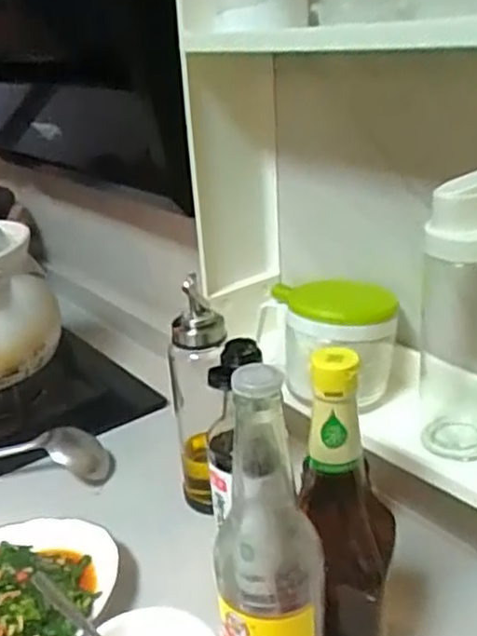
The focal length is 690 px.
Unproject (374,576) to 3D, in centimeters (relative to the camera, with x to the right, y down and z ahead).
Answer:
(9.5, 18.2, 48.0)

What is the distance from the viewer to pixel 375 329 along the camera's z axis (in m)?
0.590

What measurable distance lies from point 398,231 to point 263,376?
31.1cm

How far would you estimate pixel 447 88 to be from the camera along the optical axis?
0.613 meters

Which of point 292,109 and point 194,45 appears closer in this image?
point 194,45

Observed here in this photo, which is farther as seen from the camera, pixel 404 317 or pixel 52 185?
pixel 52 185

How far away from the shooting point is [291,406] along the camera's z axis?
65.3 centimetres

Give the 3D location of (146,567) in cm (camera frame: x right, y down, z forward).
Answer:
(-10.9, 29.7, 79.2)

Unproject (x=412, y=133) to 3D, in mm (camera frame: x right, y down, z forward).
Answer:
(158, -167, 680)

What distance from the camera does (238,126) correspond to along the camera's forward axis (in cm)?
72.4

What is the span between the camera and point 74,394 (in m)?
0.931

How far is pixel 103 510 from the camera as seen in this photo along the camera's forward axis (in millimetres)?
807

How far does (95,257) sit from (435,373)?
0.860 meters

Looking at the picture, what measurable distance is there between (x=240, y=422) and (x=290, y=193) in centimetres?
35.5

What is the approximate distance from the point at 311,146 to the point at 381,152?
7.6 centimetres

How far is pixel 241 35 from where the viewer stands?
0.562m

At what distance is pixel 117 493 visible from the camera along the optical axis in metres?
0.815

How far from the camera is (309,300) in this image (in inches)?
24.17

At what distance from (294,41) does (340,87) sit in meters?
0.164

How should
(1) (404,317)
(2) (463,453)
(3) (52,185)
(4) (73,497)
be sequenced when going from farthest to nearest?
(3) (52,185)
(4) (73,497)
(1) (404,317)
(2) (463,453)

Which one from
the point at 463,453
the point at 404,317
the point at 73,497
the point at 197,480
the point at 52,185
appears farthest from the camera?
the point at 52,185

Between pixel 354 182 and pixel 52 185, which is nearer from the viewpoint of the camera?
pixel 354 182

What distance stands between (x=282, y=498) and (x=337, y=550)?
2.94 inches
